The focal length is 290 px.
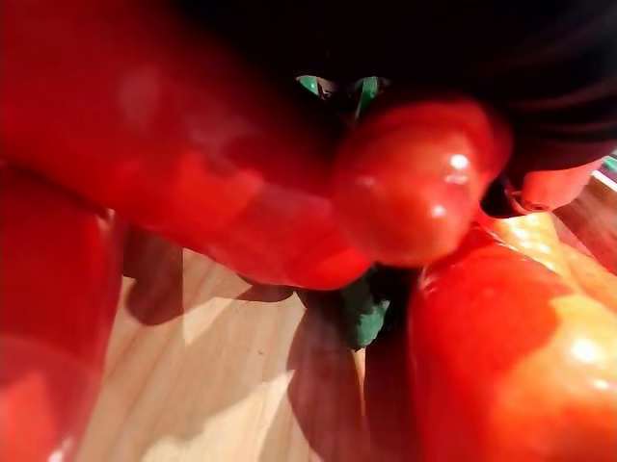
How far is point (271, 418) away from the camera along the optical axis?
0.08 m

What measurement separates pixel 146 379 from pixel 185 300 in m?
0.02

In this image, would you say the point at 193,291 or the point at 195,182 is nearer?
the point at 195,182

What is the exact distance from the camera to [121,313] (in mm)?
83

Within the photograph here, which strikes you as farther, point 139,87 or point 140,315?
point 140,315

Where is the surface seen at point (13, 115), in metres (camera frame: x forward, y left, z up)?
(0.052, 0.056, 0.023)

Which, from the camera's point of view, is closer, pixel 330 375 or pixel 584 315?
pixel 584 315

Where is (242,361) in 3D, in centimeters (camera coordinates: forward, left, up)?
(8.6, 2.2, -3.6)

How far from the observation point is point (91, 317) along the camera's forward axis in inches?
2.64

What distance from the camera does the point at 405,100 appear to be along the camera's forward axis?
0.199 ft

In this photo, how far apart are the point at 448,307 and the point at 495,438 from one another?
30 mm

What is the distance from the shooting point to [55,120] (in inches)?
2.12

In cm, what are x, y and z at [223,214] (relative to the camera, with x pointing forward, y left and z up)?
(6.5, 2.1, 0.6)

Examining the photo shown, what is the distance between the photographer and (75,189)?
6.4cm

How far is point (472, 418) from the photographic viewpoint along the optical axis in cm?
6.6

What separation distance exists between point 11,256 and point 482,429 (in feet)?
0.35

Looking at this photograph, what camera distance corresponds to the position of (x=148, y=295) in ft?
0.29

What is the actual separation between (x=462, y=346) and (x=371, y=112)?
6.1 cm

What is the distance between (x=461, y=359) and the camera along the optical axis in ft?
0.23

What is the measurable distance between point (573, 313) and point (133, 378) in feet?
0.37

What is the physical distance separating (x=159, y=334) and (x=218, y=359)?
0.02m
